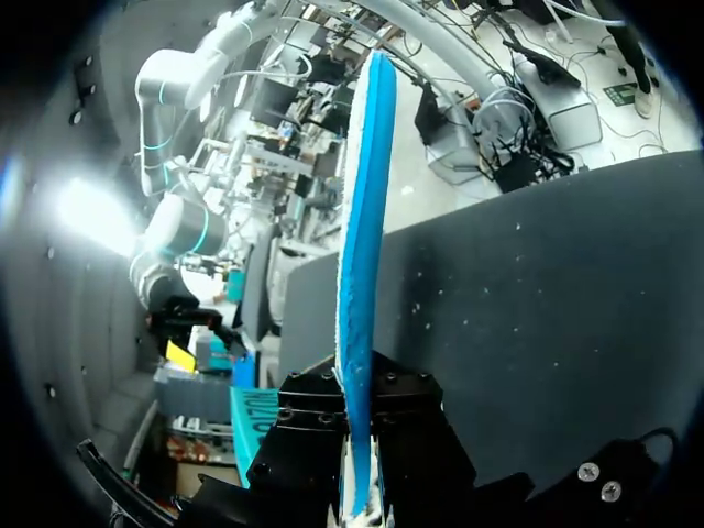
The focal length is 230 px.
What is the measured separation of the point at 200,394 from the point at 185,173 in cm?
168.4

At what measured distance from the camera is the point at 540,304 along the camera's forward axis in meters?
0.14

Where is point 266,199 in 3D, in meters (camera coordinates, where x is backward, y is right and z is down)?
(-3.685, -1.594, -1.227)

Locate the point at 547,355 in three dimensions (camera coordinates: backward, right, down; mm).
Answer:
(-125, 144, 65)

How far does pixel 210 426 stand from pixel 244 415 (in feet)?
12.40

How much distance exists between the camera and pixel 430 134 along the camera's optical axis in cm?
84.4

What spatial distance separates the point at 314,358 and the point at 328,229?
190.6 cm

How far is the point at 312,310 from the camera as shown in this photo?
51.0 centimetres

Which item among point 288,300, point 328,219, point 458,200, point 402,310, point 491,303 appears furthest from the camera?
point 328,219

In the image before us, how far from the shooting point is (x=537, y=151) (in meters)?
0.62

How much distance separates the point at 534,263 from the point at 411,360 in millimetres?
164

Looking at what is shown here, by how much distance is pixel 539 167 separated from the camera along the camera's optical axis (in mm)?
622

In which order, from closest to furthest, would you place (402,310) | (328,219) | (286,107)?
(402,310) → (286,107) → (328,219)

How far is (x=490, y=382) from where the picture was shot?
6.35 inches

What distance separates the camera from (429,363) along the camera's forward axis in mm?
223

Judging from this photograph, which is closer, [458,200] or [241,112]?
[458,200]

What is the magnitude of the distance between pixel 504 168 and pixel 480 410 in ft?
3.09

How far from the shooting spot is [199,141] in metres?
3.50

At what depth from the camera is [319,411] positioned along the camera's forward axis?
73 millimetres

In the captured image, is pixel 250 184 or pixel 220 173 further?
pixel 250 184

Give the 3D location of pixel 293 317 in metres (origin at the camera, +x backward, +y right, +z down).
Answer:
(-0.617, -0.181, 0.129)

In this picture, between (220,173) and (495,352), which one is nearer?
(495,352)

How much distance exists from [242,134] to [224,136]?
406.4 centimetres
